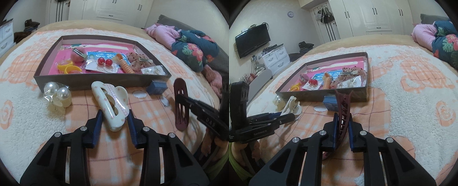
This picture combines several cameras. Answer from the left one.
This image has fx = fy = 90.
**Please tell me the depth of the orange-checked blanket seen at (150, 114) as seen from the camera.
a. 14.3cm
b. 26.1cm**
a.

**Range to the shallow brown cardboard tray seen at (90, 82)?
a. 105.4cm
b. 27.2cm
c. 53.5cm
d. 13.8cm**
d.

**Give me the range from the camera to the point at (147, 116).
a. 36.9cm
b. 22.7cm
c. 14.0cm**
c.

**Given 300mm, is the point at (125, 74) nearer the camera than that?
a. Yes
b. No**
a.

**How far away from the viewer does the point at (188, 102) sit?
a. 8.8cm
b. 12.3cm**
b.

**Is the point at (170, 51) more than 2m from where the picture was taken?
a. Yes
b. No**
b.

